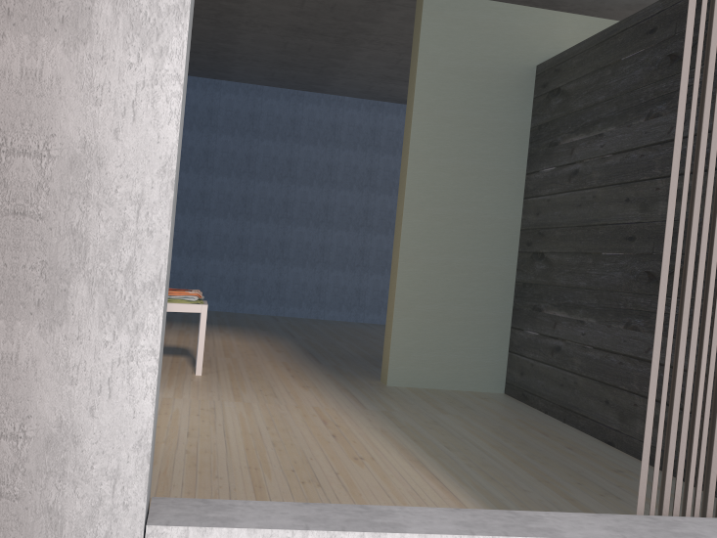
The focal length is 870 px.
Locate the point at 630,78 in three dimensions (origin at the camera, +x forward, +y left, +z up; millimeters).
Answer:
(4330, -1360, 951)

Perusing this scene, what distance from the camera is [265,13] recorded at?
7.32 m

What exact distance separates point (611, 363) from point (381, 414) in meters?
1.18

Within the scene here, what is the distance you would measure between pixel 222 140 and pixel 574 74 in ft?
20.3

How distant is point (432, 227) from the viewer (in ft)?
18.2

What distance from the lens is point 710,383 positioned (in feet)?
6.63

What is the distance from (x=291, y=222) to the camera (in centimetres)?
1064

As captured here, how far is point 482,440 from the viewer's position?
401 cm

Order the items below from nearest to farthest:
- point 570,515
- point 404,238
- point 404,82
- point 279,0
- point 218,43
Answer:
1. point 570,515
2. point 404,238
3. point 279,0
4. point 218,43
5. point 404,82

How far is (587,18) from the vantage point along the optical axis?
18.6ft

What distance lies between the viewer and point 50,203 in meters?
1.54

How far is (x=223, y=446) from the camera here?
3.42 metres

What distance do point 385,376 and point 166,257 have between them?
4075mm

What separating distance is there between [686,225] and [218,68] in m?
7.10

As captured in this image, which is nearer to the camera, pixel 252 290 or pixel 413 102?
pixel 413 102

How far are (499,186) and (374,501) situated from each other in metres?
3.18

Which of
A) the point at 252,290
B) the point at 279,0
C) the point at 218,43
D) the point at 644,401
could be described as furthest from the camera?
the point at 252,290

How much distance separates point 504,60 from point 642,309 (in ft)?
7.35

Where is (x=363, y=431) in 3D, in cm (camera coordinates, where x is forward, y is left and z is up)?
(397, -2, -75)

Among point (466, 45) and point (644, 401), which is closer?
point (644, 401)

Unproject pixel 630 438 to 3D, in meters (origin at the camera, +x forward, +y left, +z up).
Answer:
(3.99, -1.26, -0.79)

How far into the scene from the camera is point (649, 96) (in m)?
4.12

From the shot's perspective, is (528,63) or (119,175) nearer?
(119,175)
